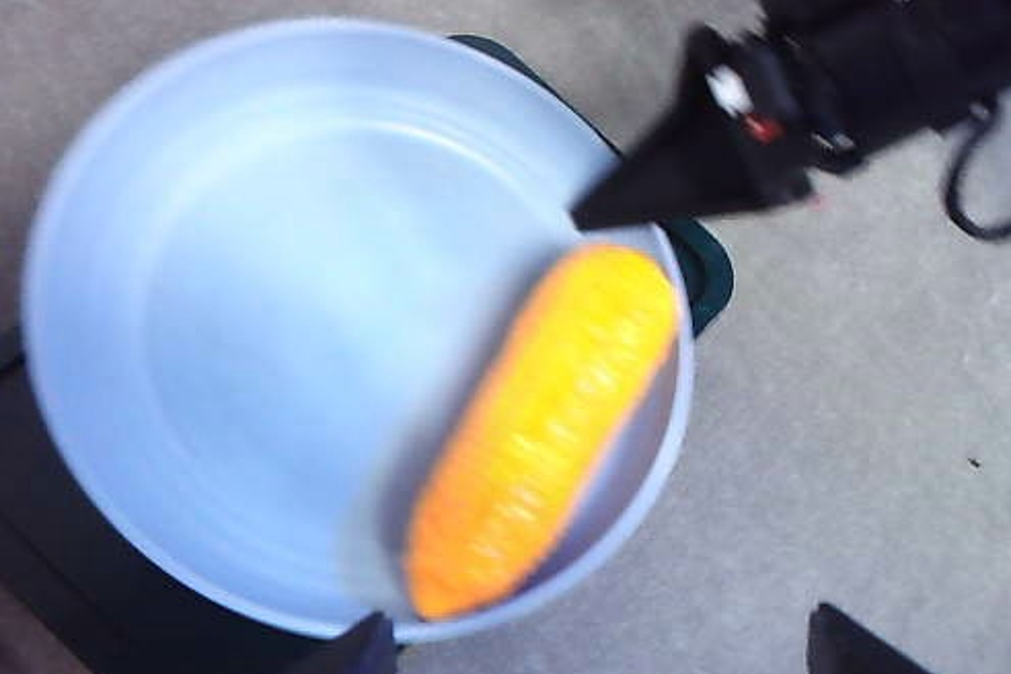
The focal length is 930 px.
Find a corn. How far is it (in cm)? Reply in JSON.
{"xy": [539, 432], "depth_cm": 27.3}
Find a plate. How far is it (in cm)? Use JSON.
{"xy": [243, 327], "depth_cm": 29.6}
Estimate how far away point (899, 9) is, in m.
0.26
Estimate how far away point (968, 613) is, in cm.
37.2
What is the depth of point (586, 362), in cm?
27.9
